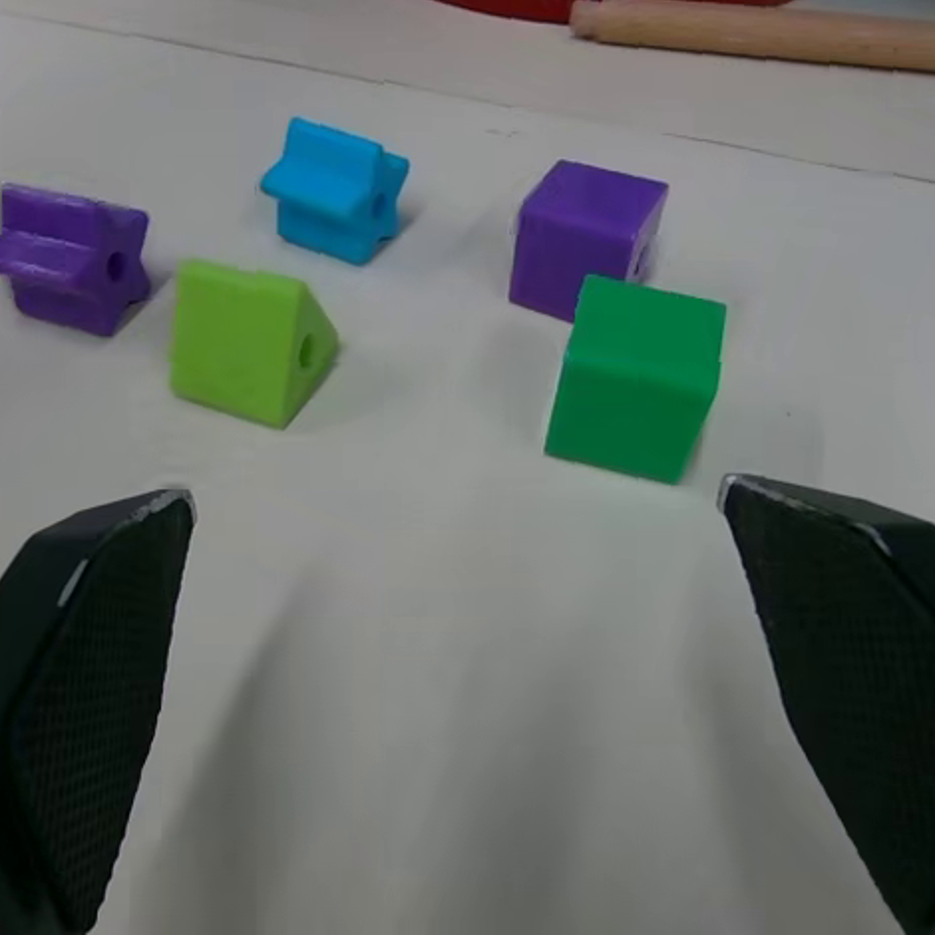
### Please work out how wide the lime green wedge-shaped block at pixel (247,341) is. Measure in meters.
~0.039 m

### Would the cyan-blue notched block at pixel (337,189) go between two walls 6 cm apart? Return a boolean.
true

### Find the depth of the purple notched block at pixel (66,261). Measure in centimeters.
~18.9 cm

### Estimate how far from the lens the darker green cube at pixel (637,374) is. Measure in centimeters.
~14.9 cm

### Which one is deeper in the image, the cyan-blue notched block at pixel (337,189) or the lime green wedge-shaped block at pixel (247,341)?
the cyan-blue notched block

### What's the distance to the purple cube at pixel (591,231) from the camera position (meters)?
~0.182 m

